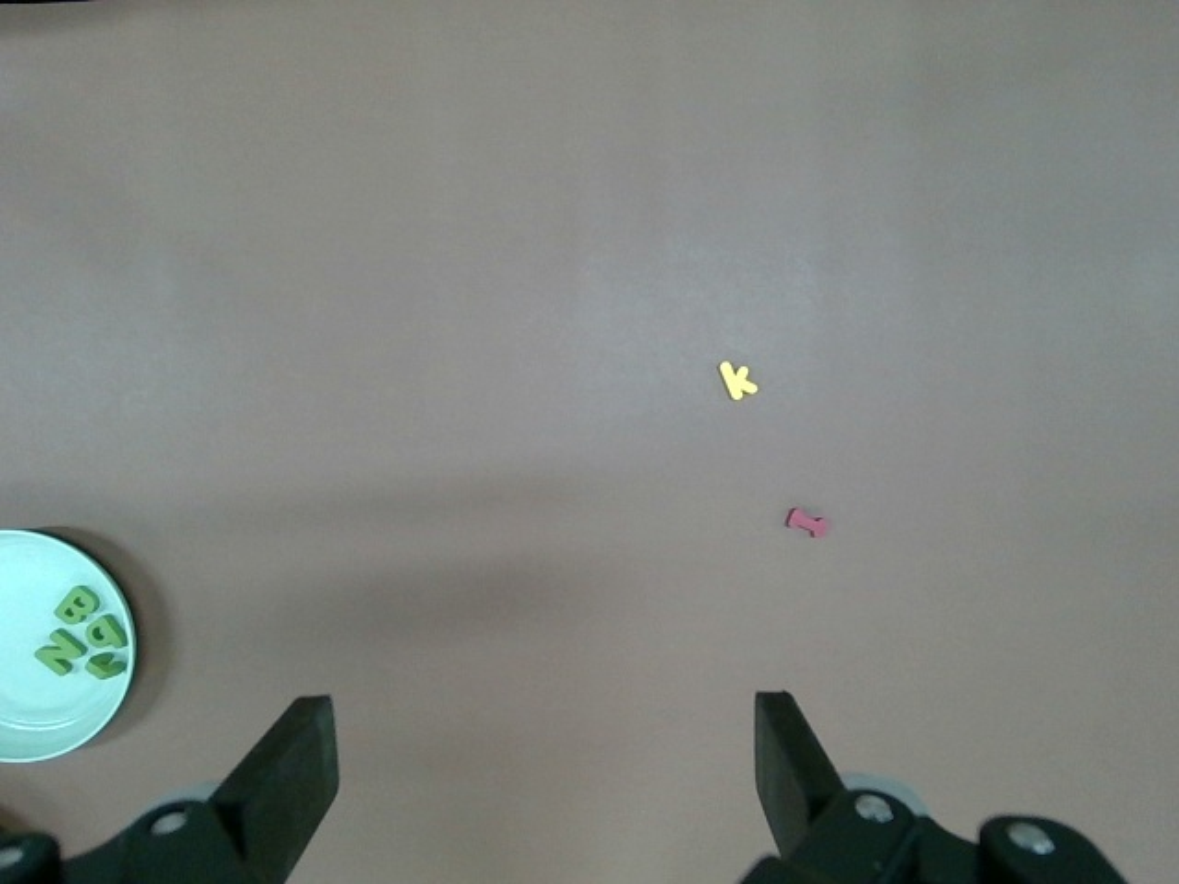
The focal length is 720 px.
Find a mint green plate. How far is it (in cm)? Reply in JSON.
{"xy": [63, 691], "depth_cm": 61.3}
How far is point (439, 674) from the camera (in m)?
0.62
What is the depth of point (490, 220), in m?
0.59
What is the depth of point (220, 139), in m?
0.59
